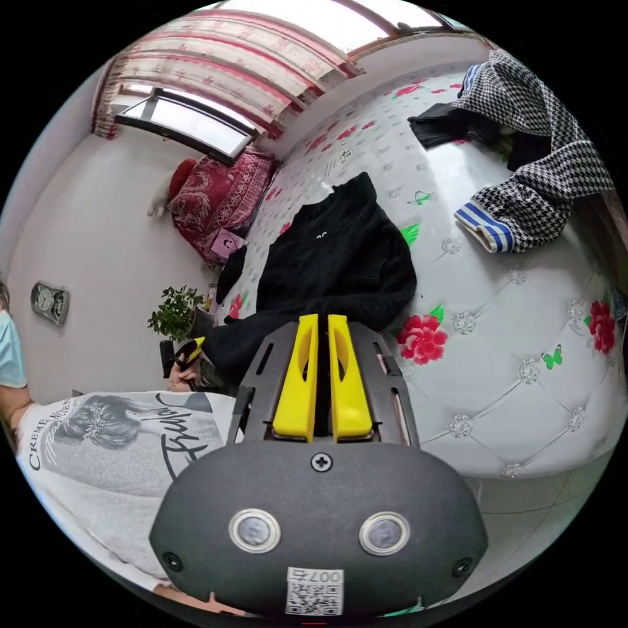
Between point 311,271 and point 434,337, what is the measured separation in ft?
1.252

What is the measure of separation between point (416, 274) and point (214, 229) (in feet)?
5.621

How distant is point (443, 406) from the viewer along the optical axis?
0.228m

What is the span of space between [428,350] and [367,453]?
0.289 metres

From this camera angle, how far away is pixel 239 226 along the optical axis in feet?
4.690

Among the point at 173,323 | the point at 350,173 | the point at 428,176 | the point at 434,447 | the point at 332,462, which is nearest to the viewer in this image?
the point at 332,462

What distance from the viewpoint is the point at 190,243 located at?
5.148 ft

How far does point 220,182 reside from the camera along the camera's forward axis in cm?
126.2

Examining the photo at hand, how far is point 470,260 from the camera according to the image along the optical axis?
0.251 m

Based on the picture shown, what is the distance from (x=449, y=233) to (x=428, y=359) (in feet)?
0.848

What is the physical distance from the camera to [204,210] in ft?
4.151

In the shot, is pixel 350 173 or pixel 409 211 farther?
pixel 350 173

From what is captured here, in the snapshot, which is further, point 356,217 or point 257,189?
point 257,189

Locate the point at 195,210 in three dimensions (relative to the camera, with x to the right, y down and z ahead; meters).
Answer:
(-1.060, -0.966, 1.240)

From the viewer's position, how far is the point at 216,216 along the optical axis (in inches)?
52.55

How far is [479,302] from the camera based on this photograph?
230mm

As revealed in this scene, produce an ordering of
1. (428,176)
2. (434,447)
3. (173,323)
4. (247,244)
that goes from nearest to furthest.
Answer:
(434,447)
(428,176)
(173,323)
(247,244)

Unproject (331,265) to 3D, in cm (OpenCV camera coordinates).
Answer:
(4.3, -14.4, 46.2)

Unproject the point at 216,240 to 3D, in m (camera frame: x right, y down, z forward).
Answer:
(-0.823, -0.669, 1.317)

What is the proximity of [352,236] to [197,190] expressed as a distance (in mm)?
1631

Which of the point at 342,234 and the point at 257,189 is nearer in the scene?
the point at 342,234

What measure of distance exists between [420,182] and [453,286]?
0.329 m

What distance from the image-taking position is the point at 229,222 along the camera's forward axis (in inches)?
54.18
